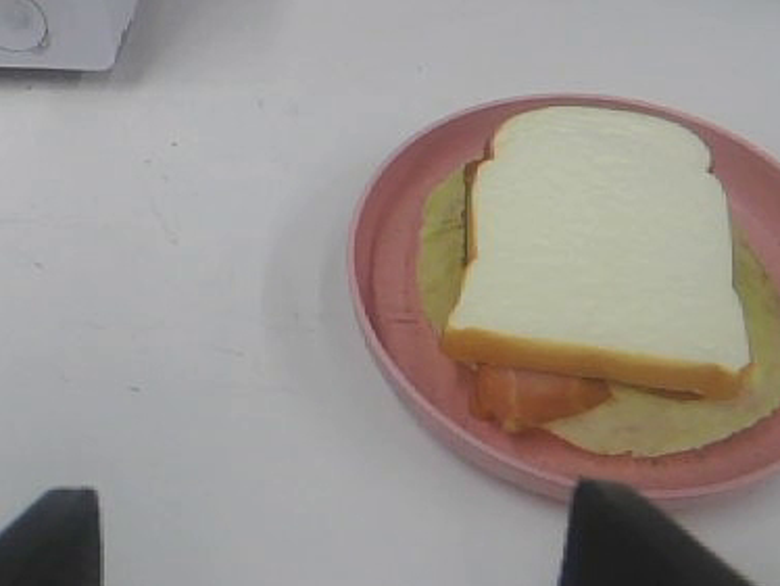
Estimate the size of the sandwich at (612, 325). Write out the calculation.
Real span ≈ 15.4 cm
Opposite edges: (512, 117), (673, 451)
Apparent span = √((673 − 512)² + (451 − 117)²) = 371 px
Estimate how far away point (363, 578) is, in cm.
37.3
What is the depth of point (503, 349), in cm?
37.9
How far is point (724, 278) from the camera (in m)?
0.390
